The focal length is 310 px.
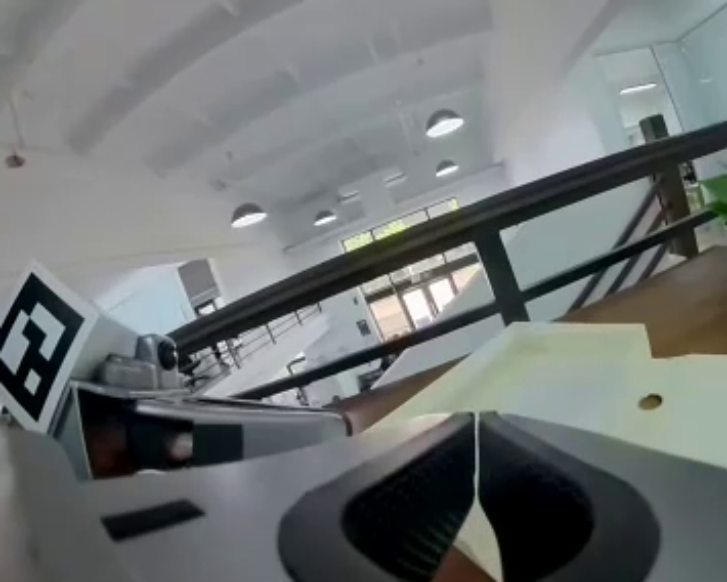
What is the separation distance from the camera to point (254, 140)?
15.931ft

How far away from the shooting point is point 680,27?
1585mm

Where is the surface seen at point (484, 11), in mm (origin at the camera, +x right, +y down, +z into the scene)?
(1231, -3557, 2842)

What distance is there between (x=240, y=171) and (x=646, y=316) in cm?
628.9

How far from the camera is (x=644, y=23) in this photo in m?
1.76

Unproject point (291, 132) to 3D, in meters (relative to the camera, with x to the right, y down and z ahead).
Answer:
(-1.280, -2.513, 4.892)

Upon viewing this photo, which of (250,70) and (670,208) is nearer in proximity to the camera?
(670,208)

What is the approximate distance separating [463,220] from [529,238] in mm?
1645

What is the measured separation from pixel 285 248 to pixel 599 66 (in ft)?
21.08

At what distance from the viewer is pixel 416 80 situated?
418.0cm

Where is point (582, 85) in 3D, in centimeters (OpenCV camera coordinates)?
(219.3, -226.7, 233.0)

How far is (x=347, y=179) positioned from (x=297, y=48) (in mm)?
2971

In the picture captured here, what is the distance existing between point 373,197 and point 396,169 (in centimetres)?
70.8

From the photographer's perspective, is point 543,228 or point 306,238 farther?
point 306,238

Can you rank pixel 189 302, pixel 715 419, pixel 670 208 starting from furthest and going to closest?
1. pixel 189 302
2. pixel 670 208
3. pixel 715 419

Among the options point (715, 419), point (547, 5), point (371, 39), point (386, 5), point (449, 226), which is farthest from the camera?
point (371, 39)

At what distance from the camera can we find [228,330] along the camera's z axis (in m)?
0.80

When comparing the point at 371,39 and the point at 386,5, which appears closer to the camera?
the point at 386,5

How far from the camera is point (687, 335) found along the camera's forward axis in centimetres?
26.5

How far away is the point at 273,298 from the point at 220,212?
6113mm

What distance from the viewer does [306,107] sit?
14.376 feet

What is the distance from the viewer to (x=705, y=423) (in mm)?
156

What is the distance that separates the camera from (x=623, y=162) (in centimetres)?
47.9
